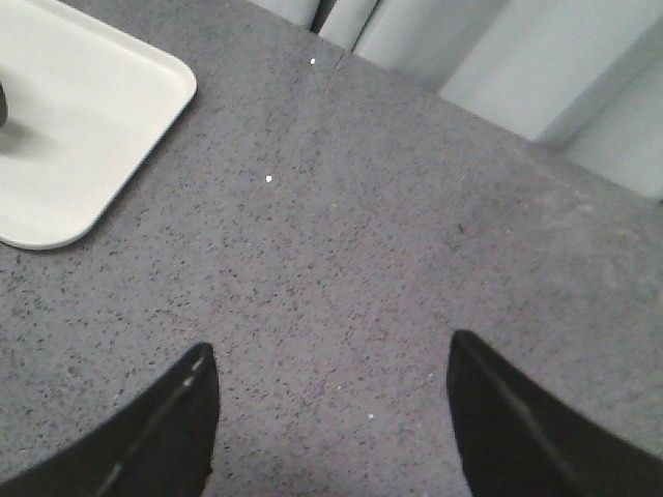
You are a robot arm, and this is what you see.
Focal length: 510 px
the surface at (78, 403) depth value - 27.9 centimeters
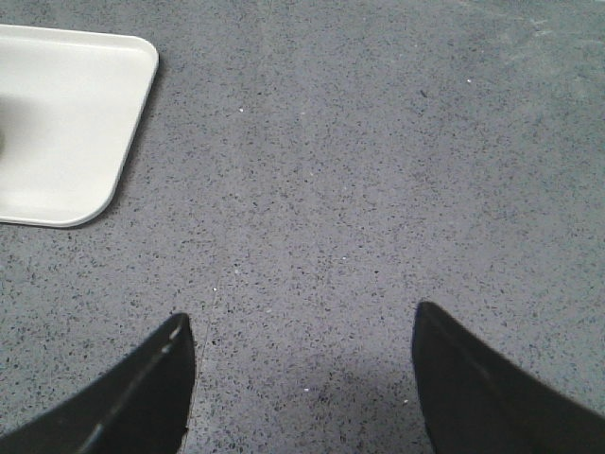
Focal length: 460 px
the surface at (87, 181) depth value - 39.1 centimeters
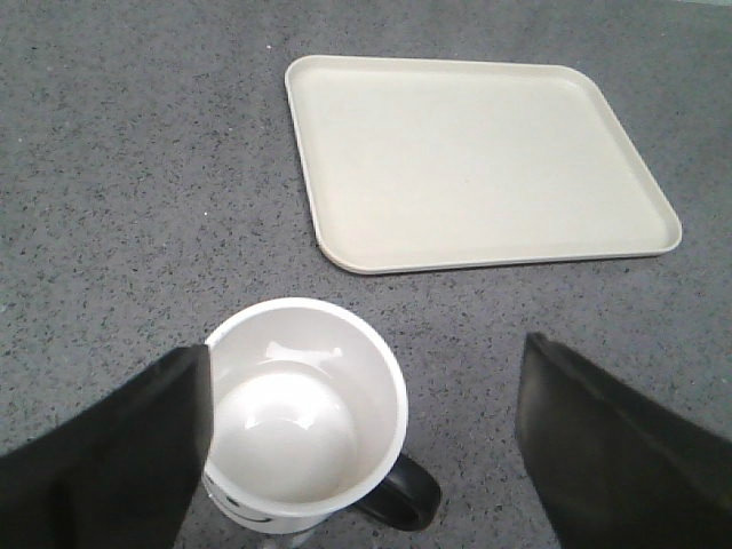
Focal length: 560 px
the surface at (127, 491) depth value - 8.0 centimeters
